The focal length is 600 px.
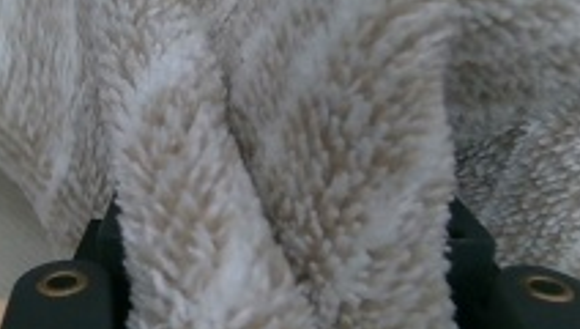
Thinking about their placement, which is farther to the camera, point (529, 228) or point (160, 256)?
point (529, 228)

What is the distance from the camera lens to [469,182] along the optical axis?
10.1 centimetres

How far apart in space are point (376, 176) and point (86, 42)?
1.96 inches

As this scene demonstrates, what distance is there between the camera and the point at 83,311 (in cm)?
6.5

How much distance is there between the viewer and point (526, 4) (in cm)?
7.9

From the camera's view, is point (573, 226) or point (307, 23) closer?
point (307, 23)

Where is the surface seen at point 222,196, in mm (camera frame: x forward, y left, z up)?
(76, 9, -4)

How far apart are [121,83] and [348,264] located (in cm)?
4.1

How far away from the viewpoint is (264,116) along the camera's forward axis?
82 millimetres

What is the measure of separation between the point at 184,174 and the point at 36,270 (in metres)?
0.023

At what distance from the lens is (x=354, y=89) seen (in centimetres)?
7.7

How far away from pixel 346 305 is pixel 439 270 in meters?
0.012

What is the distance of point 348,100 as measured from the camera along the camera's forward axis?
7.7 cm

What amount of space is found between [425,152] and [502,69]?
0.060 feet

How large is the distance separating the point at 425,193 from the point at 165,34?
43mm

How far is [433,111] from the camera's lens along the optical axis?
0.076m

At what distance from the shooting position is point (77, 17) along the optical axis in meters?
0.093

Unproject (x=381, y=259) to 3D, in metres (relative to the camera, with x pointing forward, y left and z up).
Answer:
(0.074, -0.011, -0.012)

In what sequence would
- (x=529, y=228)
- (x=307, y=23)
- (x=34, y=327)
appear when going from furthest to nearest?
1. (x=529, y=228)
2. (x=307, y=23)
3. (x=34, y=327)

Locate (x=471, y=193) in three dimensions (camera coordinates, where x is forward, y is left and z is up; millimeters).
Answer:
(102, -29, -5)

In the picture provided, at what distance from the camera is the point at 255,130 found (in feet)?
0.269

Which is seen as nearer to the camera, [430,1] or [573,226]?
[430,1]

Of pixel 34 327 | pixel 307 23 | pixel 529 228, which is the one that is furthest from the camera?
pixel 529 228
